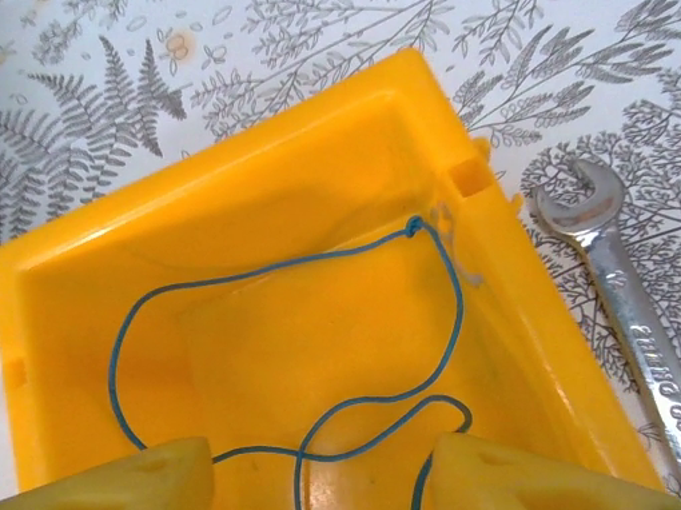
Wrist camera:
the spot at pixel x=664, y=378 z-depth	15.4 centimeters
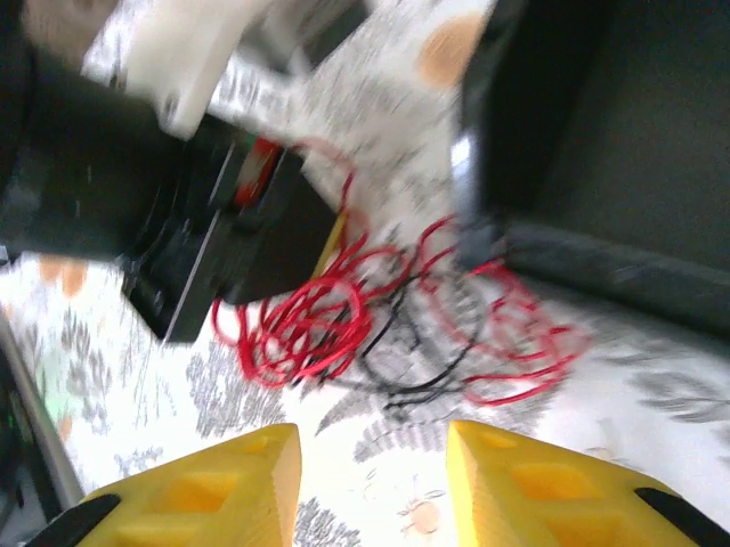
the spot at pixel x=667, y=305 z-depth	12.1 centimeters
